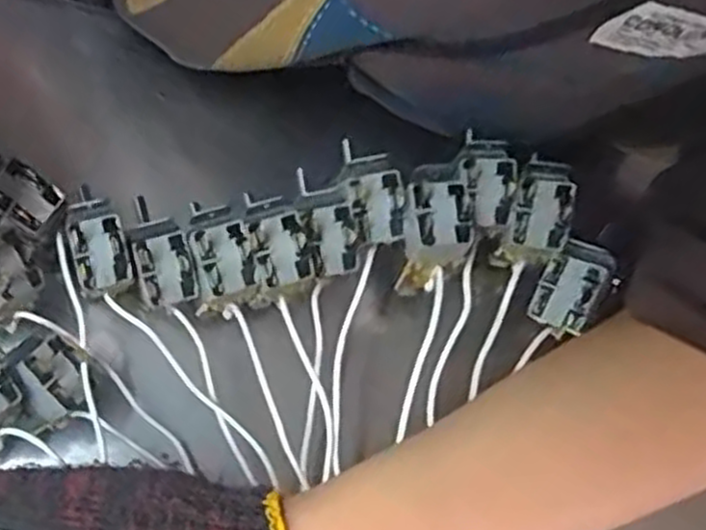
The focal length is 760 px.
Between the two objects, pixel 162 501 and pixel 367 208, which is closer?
pixel 162 501

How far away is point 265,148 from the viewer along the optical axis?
0.426m

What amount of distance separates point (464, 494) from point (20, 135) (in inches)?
12.22

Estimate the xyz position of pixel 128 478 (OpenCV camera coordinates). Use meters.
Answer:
(-0.083, 0.080, 0.268)

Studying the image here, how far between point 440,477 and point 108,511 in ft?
0.408

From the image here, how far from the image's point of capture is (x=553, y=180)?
365 mm

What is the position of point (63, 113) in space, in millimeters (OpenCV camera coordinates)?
(-168, -87, 429)

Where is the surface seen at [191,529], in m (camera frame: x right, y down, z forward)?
(-0.057, 0.095, 0.260)

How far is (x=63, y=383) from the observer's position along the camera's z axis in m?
0.295

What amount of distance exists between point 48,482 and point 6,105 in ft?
0.810

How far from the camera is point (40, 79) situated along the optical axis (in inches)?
16.76

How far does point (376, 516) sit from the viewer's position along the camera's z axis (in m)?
0.282

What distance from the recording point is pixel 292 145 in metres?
0.424

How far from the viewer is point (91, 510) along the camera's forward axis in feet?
0.849

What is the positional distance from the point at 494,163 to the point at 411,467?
0.141 meters

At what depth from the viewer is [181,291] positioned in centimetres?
31.9

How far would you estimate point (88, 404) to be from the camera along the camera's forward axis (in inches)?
11.74

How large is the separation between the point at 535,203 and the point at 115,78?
23.7 cm

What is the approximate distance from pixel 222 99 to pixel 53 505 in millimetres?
254
